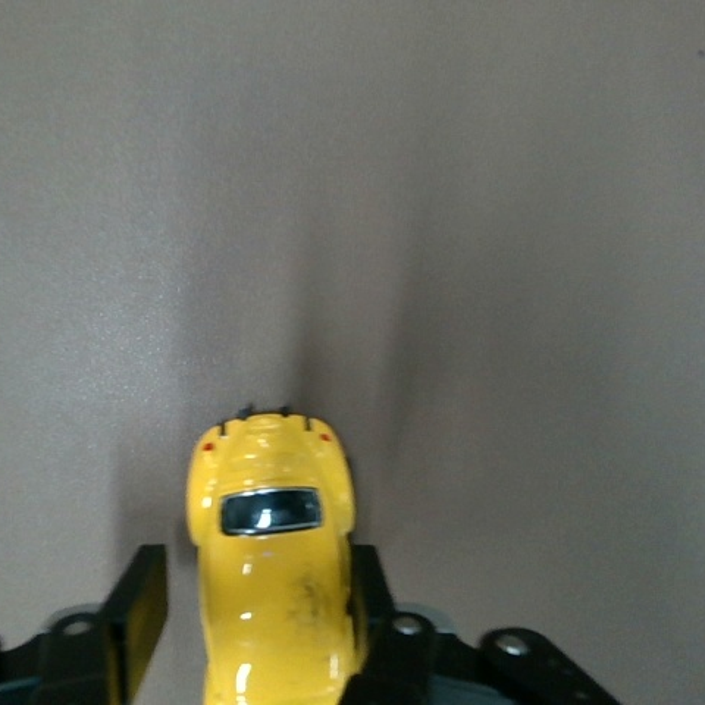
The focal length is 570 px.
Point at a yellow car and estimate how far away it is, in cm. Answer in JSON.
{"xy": [272, 500], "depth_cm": 13.6}
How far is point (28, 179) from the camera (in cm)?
16.2
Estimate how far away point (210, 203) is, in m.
0.17
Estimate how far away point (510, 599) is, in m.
0.18
